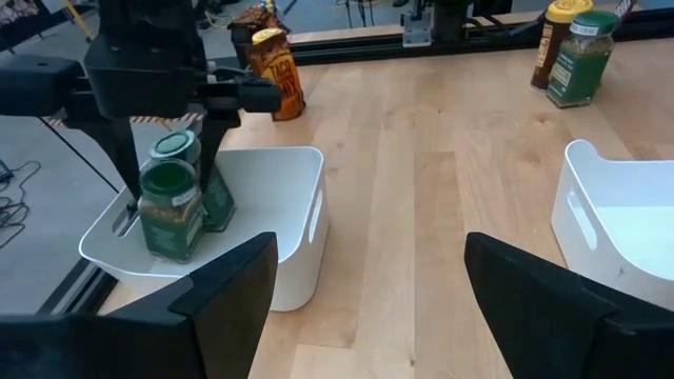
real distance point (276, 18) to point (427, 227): 275.4 centimetres.
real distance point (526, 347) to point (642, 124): 47.2 centimetres.
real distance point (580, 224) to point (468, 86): 32.9 centimetres.
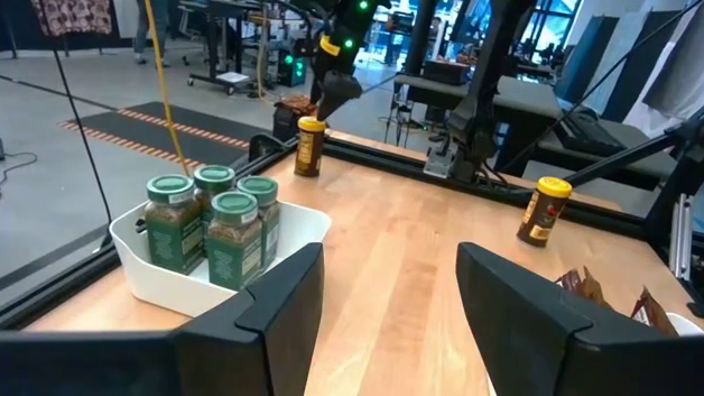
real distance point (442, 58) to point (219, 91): 390.1 centimetres.
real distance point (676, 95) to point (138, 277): 459.5 centimetres.
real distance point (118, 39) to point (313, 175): 606.7 centimetres.
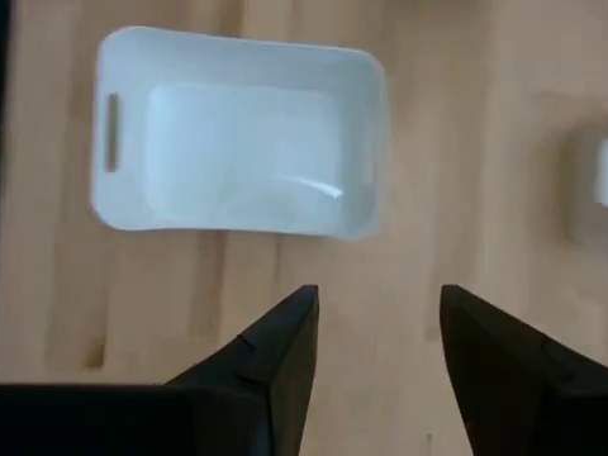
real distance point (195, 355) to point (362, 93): 26.6 centimetres.
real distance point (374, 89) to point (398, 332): 21.6 centimetres.
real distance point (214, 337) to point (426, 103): 28.7 centimetres.
